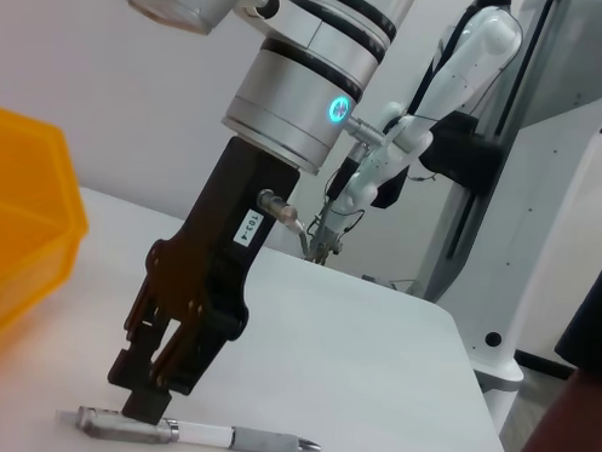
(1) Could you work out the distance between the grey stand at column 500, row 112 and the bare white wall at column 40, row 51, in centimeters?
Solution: Best guess: 147.2cm.
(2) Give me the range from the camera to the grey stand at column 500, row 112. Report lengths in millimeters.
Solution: Estimated at 2008mm.
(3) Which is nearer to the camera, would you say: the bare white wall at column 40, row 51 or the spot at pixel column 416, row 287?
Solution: It's the bare white wall at column 40, row 51.
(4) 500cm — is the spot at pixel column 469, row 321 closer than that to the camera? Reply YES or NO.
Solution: YES
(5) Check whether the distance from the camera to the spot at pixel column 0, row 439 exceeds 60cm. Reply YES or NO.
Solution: NO
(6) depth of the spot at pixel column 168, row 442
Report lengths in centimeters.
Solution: Maybe 39.9cm.
